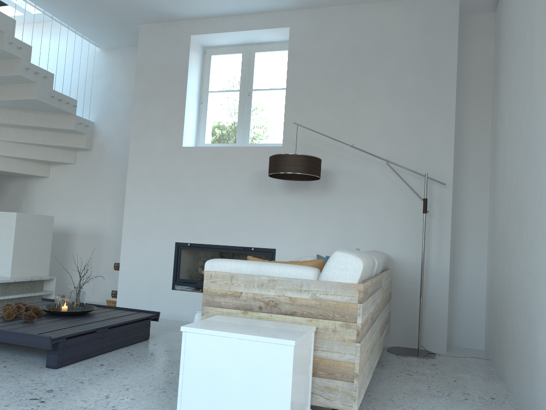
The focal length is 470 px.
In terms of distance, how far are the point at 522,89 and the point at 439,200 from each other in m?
1.36

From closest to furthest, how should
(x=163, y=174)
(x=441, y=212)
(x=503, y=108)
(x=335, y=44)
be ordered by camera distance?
(x=503, y=108) < (x=441, y=212) < (x=335, y=44) < (x=163, y=174)

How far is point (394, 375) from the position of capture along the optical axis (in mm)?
3288

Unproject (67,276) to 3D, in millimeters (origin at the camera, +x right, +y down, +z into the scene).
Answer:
(-2607, 829, 6012)

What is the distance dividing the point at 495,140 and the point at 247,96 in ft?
8.38

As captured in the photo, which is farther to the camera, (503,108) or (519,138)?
(503,108)

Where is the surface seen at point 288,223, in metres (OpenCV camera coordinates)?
(0.15, 0.13, 4.64)

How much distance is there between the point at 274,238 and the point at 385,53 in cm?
207

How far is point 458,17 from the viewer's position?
432 cm

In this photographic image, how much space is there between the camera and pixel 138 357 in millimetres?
3327

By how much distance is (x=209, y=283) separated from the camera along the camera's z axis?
2389 mm

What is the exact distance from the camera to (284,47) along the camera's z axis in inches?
202

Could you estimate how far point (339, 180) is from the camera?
4519mm

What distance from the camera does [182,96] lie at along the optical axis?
512 cm

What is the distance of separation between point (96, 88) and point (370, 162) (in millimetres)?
3790

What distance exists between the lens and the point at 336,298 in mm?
2192

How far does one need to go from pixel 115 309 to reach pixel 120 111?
288 cm

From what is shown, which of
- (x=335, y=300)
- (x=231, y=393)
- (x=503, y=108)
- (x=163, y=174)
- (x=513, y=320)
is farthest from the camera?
(x=163, y=174)

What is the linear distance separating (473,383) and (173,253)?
10.1ft

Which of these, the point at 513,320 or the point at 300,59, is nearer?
the point at 513,320

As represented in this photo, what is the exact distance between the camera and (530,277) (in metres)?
2.64

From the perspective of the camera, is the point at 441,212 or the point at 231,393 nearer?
the point at 231,393

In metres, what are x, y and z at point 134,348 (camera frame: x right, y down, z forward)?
(-1.05, 1.04, 3.58)
